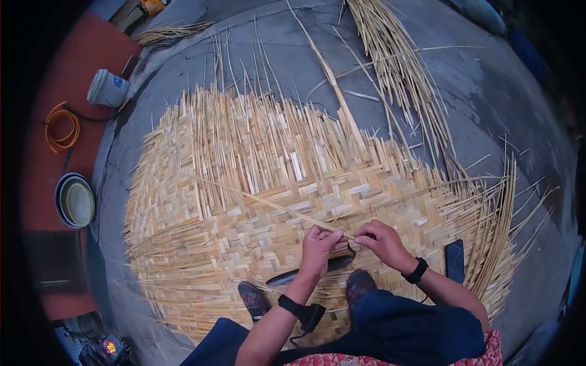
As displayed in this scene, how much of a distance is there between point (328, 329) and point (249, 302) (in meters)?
0.283

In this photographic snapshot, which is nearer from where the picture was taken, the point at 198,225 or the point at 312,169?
the point at 312,169

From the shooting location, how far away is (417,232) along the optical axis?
1.592ft

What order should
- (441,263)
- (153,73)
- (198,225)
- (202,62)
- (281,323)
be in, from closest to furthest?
1. (281,323)
2. (441,263)
3. (198,225)
4. (202,62)
5. (153,73)

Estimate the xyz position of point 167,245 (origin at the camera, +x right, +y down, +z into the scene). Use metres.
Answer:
(-0.614, 0.236, 0.645)

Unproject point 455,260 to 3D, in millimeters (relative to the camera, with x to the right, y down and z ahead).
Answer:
(494, 225, 442)

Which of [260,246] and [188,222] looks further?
[188,222]

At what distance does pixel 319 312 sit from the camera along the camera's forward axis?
13.79 inches

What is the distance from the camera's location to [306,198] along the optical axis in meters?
0.541

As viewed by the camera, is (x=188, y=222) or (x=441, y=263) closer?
(x=441, y=263)

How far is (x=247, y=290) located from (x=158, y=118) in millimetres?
988

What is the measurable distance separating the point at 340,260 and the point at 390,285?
0.618 feet

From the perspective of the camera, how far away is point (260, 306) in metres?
0.505

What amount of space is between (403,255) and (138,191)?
3.850 feet

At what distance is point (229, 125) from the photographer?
620 mm

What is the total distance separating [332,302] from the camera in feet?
1.694

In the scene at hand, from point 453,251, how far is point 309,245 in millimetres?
483

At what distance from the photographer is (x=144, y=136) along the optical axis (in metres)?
0.722

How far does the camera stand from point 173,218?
0.645 metres

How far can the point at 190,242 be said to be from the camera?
614 millimetres

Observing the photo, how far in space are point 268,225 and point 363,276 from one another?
1.057 ft

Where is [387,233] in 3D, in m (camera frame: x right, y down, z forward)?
(0.174, 0.086, 0.364)

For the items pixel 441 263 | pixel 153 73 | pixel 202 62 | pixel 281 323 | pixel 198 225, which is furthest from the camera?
pixel 153 73
